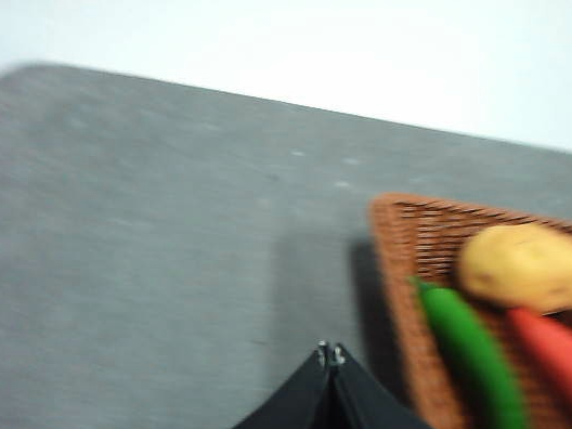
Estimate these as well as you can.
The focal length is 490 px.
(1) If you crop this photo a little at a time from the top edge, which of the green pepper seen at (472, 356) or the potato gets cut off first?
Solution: the potato
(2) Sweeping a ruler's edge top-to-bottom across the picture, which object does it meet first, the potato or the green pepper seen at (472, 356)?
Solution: the potato
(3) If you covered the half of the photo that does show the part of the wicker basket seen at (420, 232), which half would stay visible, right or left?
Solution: left
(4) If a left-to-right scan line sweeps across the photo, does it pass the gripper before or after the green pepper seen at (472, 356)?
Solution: before
